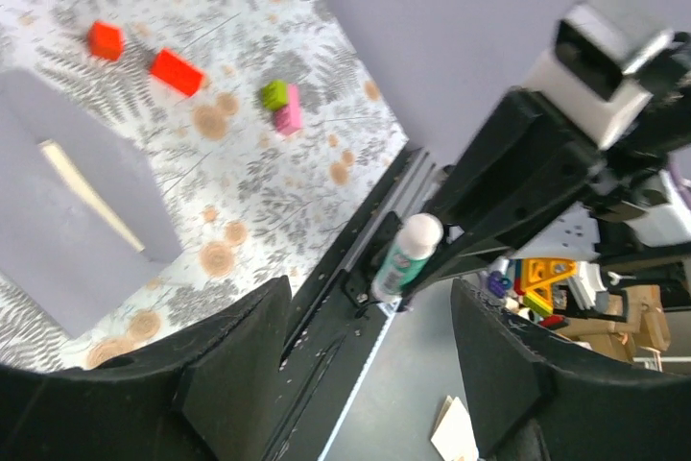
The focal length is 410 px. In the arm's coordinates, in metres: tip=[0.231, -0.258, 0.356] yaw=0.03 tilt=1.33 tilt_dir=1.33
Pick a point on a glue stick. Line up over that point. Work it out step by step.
Glue stick: at (418, 235)
Going straight down, the gripper lands at: (88, 342)
Error right in the picture ~ 0.044 m
Error up in the picture ~ 0.034 m
Picture right, in the arm's axes = (cos(yaw), sin(yaw)) = (cos(0.03), sin(0.03)) = (1.000, 0.030)
Picture up, in the arm's axes = (-sin(yaw), cos(yaw)) = (-0.030, 1.000)
Move = error right * picture right + error up * picture up = 0.044 * (1.000, 0.030) + 0.034 * (-0.030, 1.000) = (0.043, 0.035) m
Goal = tip + move = (0.231, -0.258) + (0.043, 0.035) = (0.274, -0.223) m
Length of the move = sqrt(0.043**2 + 0.035**2) = 0.055 m
Lined up before the move (within 0.02 m)? 0.055 >= 0.02, so no
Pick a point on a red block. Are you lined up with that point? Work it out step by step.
Red block: at (184, 77)
Going straight down, the gripper lands at: (88, 342)
Error right in the picture ~ 0.029 m
Error up in the picture ~ 0.296 m
Picture right, in the arm's axes = (cos(yaw), sin(yaw)) = (cos(0.03), sin(0.03)) = (1.000, 0.030)
Picture up, in the arm's axes = (-sin(yaw), cos(yaw)) = (-0.030, 1.000)
Move = error right * picture right + error up * picture up = 0.029 * (1.000, 0.030) + 0.296 * (-0.030, 1.000) = (0.020, 0.297) m
Goal = tip + move = (0.231, -0.258) + (0.020, 0.297) = (0.251, 0.039) m
Length of the move = sqrt(0.020**2 + 0.297**2) = 0.298 m
Lined up (within 0.02 m)? 0.298 >= 0.02, so no
